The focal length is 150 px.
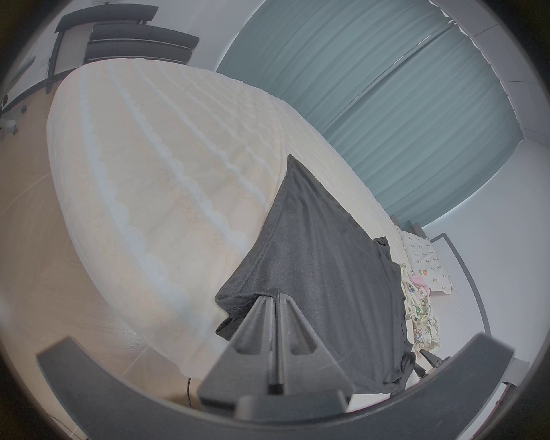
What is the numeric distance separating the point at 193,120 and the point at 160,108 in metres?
0.064

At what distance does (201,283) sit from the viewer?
4.29 inches

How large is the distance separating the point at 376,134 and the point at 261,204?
164.5 centimetres

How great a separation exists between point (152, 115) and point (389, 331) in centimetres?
62.5

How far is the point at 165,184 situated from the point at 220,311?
13.2 cm

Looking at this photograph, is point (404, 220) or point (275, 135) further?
point (404, 220)

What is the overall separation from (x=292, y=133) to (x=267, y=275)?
0.564m

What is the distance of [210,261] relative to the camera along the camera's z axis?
12.3cm

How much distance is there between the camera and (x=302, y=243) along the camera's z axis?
20.3 cm

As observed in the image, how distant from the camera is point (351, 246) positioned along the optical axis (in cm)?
30.9

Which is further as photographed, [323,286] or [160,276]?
[323,286]

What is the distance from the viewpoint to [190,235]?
0.406 feet

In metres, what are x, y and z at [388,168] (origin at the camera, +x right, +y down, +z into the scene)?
(1.207, -0.543, 1.288)

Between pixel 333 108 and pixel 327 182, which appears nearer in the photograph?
pixel 327 182

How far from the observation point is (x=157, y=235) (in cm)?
10.5

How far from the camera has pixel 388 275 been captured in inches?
14.89

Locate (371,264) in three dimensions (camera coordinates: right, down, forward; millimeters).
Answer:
(257, 116, 341)

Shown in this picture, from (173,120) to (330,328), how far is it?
372mm

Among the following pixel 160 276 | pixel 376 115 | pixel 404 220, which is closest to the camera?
pixel 160 276

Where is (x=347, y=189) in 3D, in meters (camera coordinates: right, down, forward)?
(0.317, -0.135, 0.600)

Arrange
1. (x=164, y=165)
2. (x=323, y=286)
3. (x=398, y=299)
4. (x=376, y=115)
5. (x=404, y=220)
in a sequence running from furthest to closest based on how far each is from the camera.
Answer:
1. (x=404, y=220)
2. (x=376, y=115)
3. (x=398, y=299)
4. (x=323, y=286)
5. (x=164, y=165)

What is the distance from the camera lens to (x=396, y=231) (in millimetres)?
1124

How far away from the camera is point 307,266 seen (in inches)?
7.14
